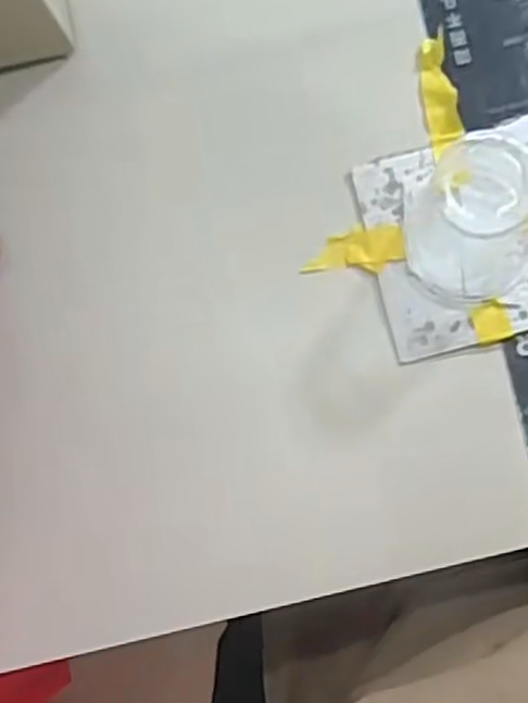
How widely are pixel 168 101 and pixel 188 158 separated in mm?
28

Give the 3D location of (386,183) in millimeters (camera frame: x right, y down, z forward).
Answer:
(56, -73, 385)

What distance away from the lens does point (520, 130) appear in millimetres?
382

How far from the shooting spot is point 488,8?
1.301 ft

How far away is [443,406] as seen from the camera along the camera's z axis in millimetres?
368

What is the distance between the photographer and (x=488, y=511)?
1.176ft

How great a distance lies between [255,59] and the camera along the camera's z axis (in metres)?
0.43

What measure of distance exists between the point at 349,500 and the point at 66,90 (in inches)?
9.15

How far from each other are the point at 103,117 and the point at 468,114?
0.17m

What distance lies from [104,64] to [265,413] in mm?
185

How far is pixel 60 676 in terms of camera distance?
1100mm

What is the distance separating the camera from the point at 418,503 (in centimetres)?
36.5

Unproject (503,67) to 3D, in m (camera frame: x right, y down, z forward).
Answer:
(0.110, -0.125, 0.390)

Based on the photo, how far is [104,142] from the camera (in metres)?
0.42

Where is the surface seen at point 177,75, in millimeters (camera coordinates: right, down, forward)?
(-39, -129, 432)

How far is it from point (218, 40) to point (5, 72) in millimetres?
100

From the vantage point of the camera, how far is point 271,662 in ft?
1.72

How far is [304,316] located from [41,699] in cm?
86.3
